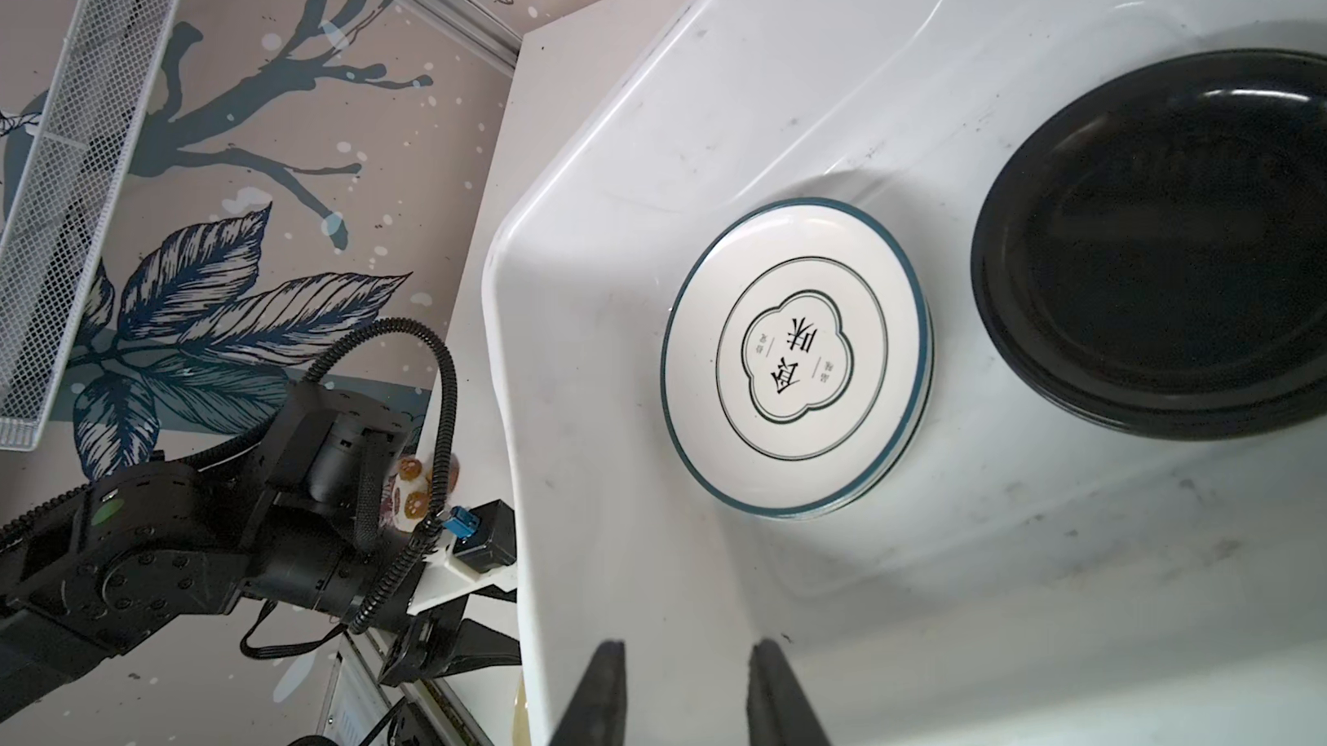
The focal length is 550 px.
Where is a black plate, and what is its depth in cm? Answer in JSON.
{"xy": [1211, 245], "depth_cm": 22.8}
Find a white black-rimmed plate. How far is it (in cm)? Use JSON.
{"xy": [795, 355], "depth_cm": 33.4}
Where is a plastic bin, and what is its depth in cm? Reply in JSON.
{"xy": [838, 85], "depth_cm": 32.4}
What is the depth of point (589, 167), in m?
0.325
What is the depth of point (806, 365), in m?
0.329
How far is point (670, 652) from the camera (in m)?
0.296
